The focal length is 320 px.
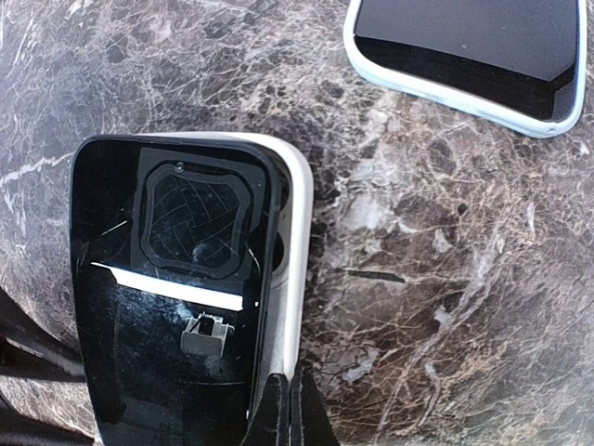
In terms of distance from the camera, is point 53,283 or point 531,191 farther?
point 53,283

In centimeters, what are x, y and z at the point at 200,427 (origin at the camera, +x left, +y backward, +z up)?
(3.1, -9.3, -7.1)

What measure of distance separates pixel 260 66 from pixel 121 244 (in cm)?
7.3

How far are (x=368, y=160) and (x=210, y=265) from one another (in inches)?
2.12

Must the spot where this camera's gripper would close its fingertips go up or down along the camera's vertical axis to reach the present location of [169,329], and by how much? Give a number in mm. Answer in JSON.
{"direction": "up", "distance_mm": 21}

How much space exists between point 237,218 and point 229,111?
0.149 feet

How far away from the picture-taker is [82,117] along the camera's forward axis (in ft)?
0.416

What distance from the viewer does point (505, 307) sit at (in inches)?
3.16

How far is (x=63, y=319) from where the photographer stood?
140 millimetres

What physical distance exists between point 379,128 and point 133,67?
0.106 meters

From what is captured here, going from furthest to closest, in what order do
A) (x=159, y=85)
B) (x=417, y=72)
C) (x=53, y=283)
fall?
(x=53, y=283), (x=159, y=85), (x=417, y=72)

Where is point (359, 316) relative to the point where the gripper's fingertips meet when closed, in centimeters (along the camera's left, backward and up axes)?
(-2.2, -0.1, 2.3)

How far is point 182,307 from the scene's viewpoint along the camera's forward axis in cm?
8.4

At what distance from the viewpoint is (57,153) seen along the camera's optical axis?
13.4 centimetres

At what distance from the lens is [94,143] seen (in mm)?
79

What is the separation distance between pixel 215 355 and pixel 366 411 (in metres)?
0.055

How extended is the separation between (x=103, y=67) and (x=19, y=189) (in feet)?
0.324

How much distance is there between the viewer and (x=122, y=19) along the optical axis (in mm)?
118

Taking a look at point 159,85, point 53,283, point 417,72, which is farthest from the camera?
point 53,283

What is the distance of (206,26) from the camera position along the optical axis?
0.105m

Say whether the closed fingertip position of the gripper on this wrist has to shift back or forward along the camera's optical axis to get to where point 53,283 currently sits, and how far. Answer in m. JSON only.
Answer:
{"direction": "forward", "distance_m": 0.047}

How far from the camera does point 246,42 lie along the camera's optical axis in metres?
0.100

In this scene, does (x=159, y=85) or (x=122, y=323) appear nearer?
(x=122, y=323)

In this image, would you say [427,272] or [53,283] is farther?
[53,283]

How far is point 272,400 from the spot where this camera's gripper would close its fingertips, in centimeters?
2.0

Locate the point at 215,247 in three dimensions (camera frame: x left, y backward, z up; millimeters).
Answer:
(19, -80, -6)

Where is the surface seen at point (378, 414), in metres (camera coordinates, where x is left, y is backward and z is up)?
(-0.031, -0.093, -0.066)
